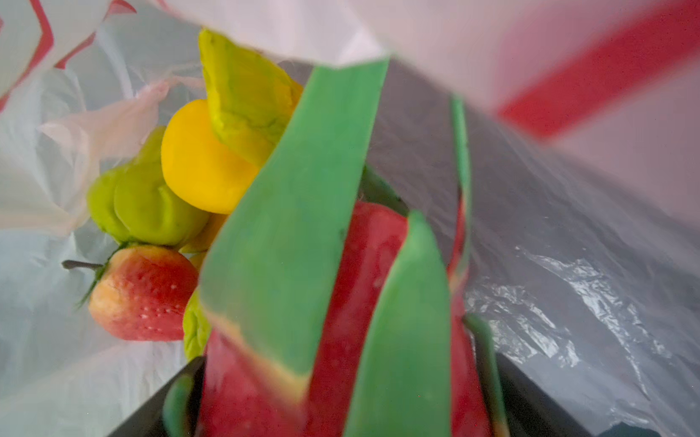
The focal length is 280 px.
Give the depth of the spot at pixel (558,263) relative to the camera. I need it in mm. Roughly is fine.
164mm

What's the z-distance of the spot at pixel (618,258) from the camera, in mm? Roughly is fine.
154mm

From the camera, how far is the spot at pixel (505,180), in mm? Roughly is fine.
175mm

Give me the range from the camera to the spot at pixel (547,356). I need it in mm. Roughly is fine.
164mm

